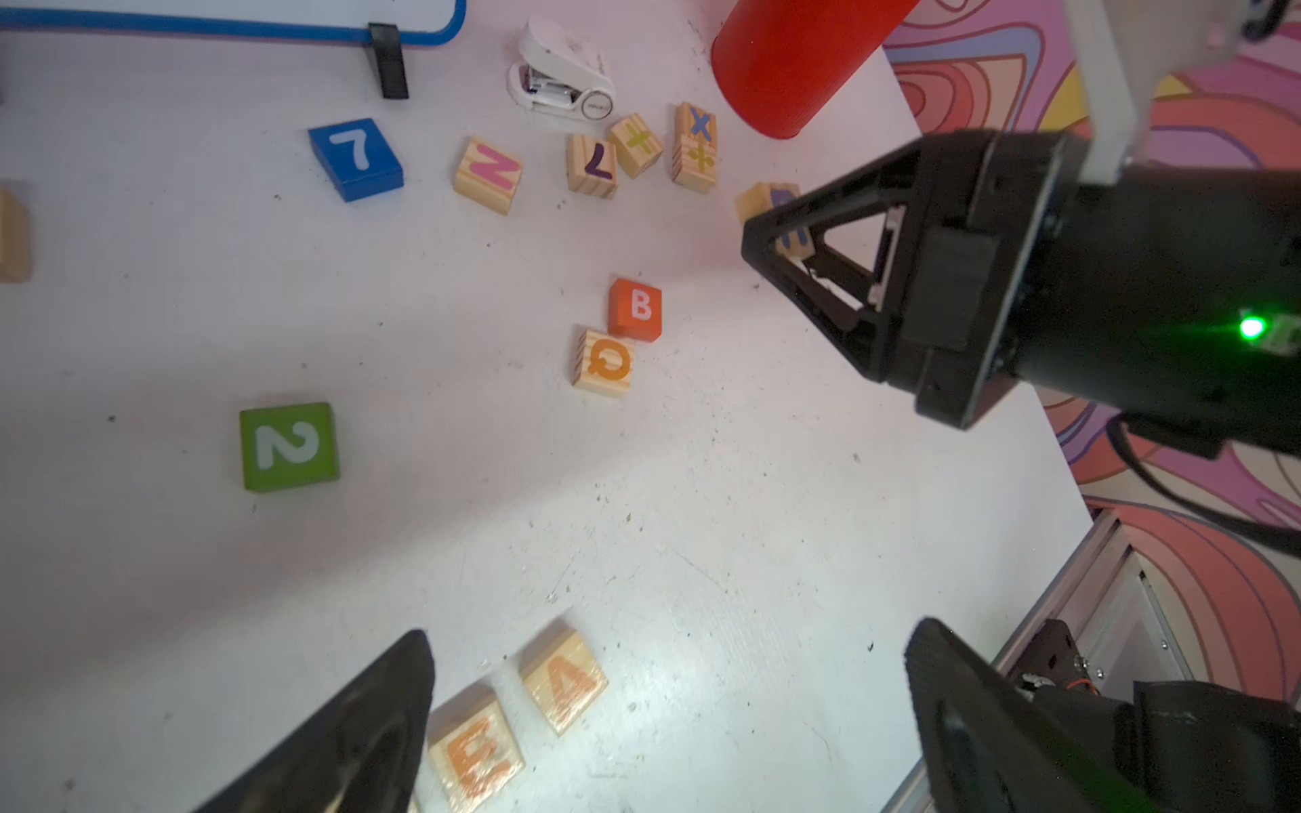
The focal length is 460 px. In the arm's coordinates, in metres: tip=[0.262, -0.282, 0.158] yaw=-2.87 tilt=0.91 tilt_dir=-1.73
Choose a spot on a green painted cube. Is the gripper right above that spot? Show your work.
Green painted cube: pixel (286, 435)
Spot straight below the gripper: (507, 607)
Offset right in the picture: about -0.095 m
Offset up in the picture: about 0.064 m
Picture right, in the arm's axes = (cos(yaw), sin(yaw)) = (cos(-2.87), sin(-2.87)) = (-0.963, -0.268)
Picture up, in the arm's axes = (-sin(yaw), cos(yaw)) = (0.268, -0.963)
Move = offset right * picture right + offset up * picture up = -0.095 * (-0.963, -0.268) + 0.064 * (0.268, -0.963) = (0.109, -0.036) m
Goal = tip + move = (0.262, -0.282) + (0.109, -0.036) = (0.371, -0.318) m
Distance to move = sqrt(0.109^2 + (-0.036)^2) = 0.115 m
Lined up (within 0.02 m)? 0.115 >= 0.02, so no
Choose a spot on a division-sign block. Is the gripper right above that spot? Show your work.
Division-sign block: pixel (490, 171)
Spot straight below the gripper: (507, 607)
Offset right in the picture: about -0.033 m
Offset up in the picture: about 0.212 m
Picture right, in the arm's axes = (cos(yaw), sin(yaw)) = (cos(-2.87), sin(-2.87)) = (-0.963, -0.268)
Picture up, in the arm's axes = (-sin(yaw), cos(yaw)) = (0.268, -0.963)
Move = offset right * picture right + offset up * picture up = -0.033 * (-0.963, -0.268) + 0.212 * (0.268, -0.963) = (0.089, -0.195) m
Goal = tip + move = (0.262, -0.282) + (0.089, -0.195) = (0.351, -0.477) m
Distance to move = sqrt(0.089^2 + (-0.195)^2) = 0.214 m
Lined up (within 0.02 m)? 0.214 >= 0.02, so no
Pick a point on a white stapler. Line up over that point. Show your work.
White stapler: pixel (558, 82)
Spot straight below the gripper: (507, 607)
Offset right in the picture: about -0.001 m
Offset up in the picture: about 0.286 m
Picture right, in the arm's axes = (cos(yaw), sin(yaw)) = (cos(-2.87), sin(-2.87)) = (-0.963, -0.268)
Picture up, in the arm's axes = (-sin(yaw), cos(yaw)) = (0.268, -0.963)
Move = offset right * picture right + offset up * picture up = -0.001 * (-0.963, -0.268) + 0.286 * (0.268, -0.963) = (0.078, -0.275) m
Goal = tip + move = (0.262, -0.282) + (0.078, -0.275) = (0.340, -0.557) m
Distance to move = sqrt(0.078^2 + (-0.275)^2) = 0.286 m
Lined up to begin with (within 0.02 m)? 0.286 >= 0.02, so no
